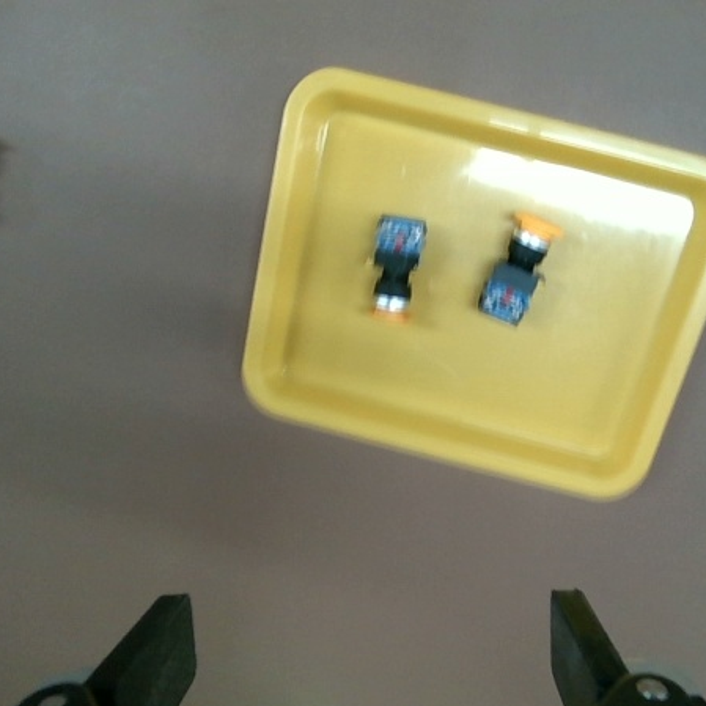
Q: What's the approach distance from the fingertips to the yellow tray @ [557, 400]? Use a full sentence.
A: The approach depth from the fingertips to the yellow tray @ [557, 400] is about 335 mm.
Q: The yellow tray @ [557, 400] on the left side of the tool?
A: no
